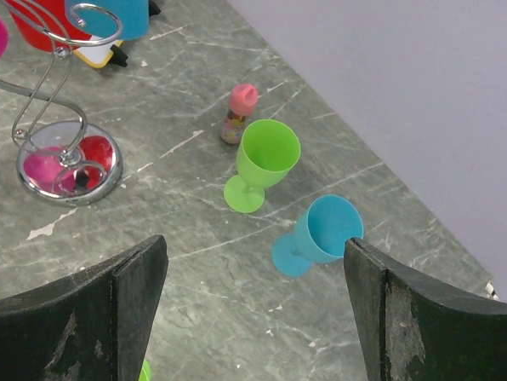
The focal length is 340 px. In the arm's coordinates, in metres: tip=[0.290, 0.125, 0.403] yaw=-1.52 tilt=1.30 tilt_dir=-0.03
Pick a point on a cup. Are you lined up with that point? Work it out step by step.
Cup: pixel (270, 149)
Where the gripper would land if lowered straight down: (193, 312)
Error right in the picture ~ 0.085 m
Error up in the picture ~ 0.228 m
Picture right, in the arm's axes = (cos(yaw), sin(yaw)) = (cos(-1.52), sin(-1.52)) = (0.051, -0.999)
Picture up, in the arm's axes = (-sin(yaw), cos(yaw)) = (0.999, 0.051)
Move = error right * picture right + error up * picture up = 0.085 * (0.051, -0.999) + 0.228 * (0.999, 0.051) = (0.232, -0.073) m
New position = tip + move = (0.290, 0.125) + (0.232, -0.073) = (0.522, 0.052) m
Length of the move = sqrt(0.232**2 + (-0.073)**2) = 0.243 m
Lined up (within 0.02 m)? 0.243 >= 0.02, so no
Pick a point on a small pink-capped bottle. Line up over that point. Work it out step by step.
Small pink-capped bottle: pixel (243, 98)
Where the gripper would land if lowered straight down: (193, 312)
Error right in the picture ~ 0.038 m
Error up in the picture ~ 0.305 m
Picture right, in the arm's axes = (cos(yaw), sin(yaw)) = (cos(-1.52), sin(-1.52)) = (0.051, -0.999)
Picture up, in the arm's axes = (-sin(yaw), cos(yaw)) = (0.999, 0.051)
Move = error right * picture right + error up * picture up = 0.038 * (0.051, -0.999) + 0.305 * (0.999, 0.051) = (0.307, -0.022) m
New position = tip + move = (0.290, 0.125) + (0.307, -0.022) = (0.597, 0.103) m
Length of the move = sqrt(0.307**2 + (-0.022)**2) = 0.308 m
Already lined up (within 0.02 m)? 0.308 >= 0.02, so no
